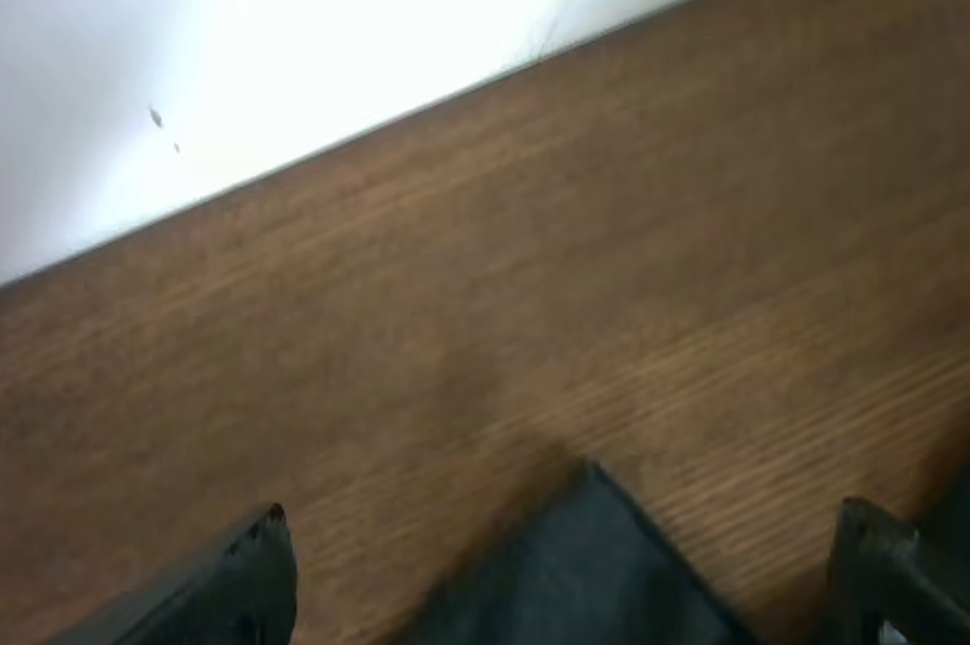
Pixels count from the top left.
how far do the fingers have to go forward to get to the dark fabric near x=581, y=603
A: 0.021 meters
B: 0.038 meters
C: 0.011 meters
B
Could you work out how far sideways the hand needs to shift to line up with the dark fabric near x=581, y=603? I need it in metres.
0.004 meters to the right
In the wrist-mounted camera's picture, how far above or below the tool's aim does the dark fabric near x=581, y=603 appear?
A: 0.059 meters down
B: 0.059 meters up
A
